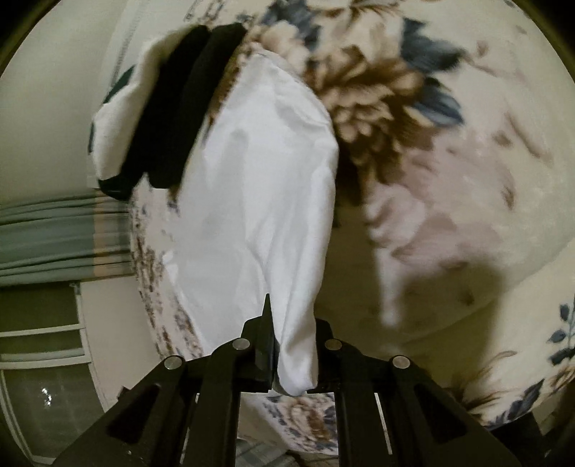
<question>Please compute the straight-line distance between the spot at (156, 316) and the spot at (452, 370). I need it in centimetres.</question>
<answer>104.5 centimetres.</answer>
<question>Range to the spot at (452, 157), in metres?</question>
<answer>0.098 metres.</answer>
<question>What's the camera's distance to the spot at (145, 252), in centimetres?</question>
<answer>84.1 centimetres.</answer>
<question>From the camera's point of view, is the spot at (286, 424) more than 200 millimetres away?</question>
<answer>Yes.</answer>
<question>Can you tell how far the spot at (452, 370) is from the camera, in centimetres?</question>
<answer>10.4 centimetres.</answer>
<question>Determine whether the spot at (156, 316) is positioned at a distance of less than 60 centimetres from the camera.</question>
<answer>No.</answer>
